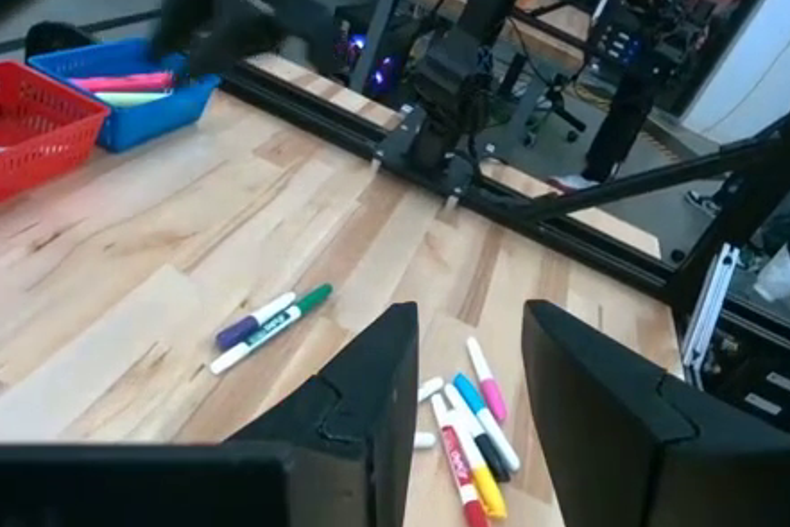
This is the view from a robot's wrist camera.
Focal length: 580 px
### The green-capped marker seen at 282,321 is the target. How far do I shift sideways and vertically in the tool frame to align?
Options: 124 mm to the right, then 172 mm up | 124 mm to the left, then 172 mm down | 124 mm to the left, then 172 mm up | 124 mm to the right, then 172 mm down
124 mm to the left, then 172 mm down

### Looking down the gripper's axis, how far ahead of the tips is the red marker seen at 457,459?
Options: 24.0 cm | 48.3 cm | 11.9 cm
24.0 cm

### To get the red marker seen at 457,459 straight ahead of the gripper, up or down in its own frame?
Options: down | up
down

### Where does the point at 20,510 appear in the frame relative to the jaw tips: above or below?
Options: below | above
below

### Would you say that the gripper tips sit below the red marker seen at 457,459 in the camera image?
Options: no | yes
no

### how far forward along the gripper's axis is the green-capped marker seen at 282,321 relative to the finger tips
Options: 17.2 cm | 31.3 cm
31.3 cm

